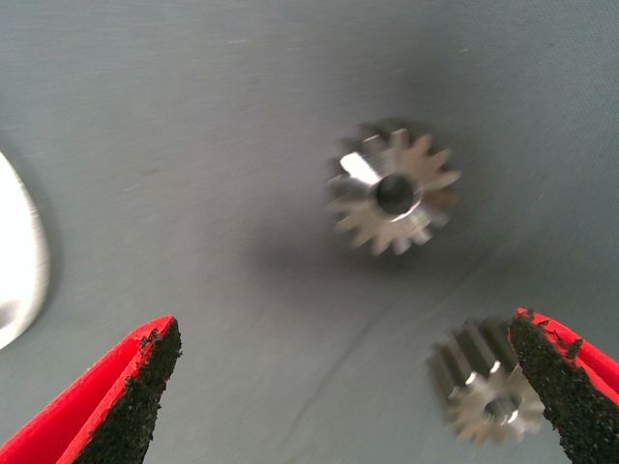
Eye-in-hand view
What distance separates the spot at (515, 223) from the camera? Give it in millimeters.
Close to 158 millimeters.

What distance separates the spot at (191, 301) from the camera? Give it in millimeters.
Close to 163 millimeters.

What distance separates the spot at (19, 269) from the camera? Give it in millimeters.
Close to 147 millimeters.

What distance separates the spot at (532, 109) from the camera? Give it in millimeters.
Close to 141 millimeters.

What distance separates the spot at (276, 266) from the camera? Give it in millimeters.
Close to 160 millimeters.

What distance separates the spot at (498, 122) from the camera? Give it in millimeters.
Close to 141 millimeters.

